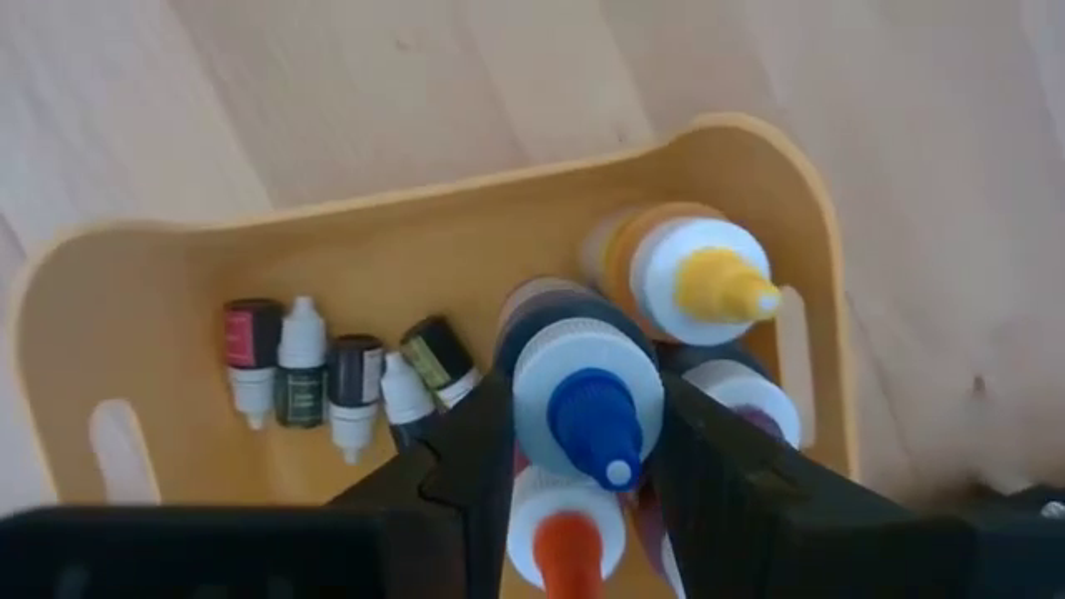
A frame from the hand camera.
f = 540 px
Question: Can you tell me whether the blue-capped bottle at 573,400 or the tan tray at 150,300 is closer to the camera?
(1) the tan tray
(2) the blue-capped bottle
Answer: (2) the blue-capped bottle

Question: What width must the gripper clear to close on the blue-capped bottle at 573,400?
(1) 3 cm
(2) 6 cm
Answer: (1) 3 cm

